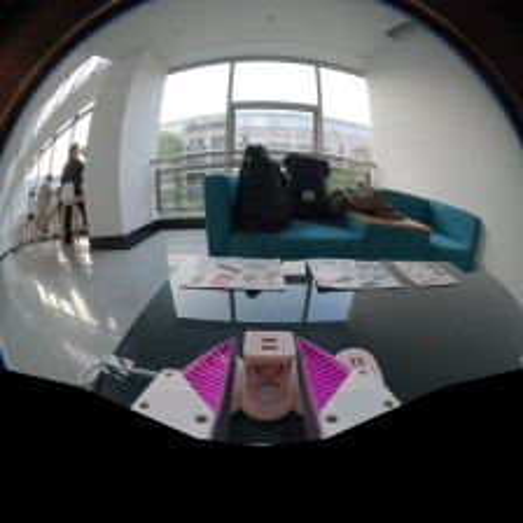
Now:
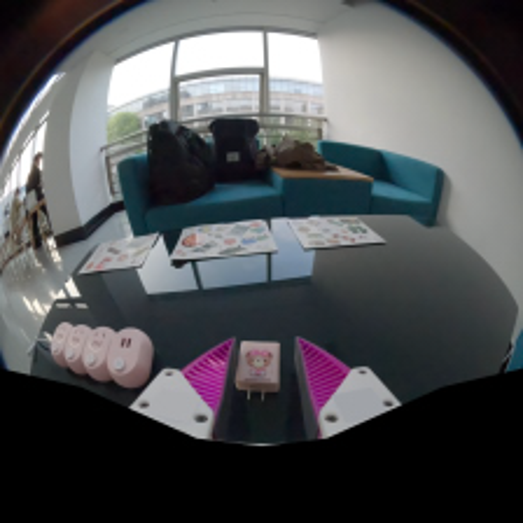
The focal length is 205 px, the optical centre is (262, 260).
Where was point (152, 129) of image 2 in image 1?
[251, 151]
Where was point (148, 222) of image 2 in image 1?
[230, 246]
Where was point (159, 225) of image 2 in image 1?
[241, 250]
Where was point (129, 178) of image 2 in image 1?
[217, 197]
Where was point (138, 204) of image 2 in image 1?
[224, 225]
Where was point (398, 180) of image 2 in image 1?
[442, 229]
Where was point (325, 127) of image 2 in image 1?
[373, 172]
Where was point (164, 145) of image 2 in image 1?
[261, 170]
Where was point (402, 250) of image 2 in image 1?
[468, 289]
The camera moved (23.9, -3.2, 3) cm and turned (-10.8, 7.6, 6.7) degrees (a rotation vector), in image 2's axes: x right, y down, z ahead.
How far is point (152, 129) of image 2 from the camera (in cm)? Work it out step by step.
In image 1: (251, 151)
Lens distortion: too large to triangulate
Estimated depth: about 58.4 cm
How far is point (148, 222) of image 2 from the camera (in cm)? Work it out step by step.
In image 1: (230, 246)
Lens distortion: too large to triangulate
Estimated depth: about 77.9 cm
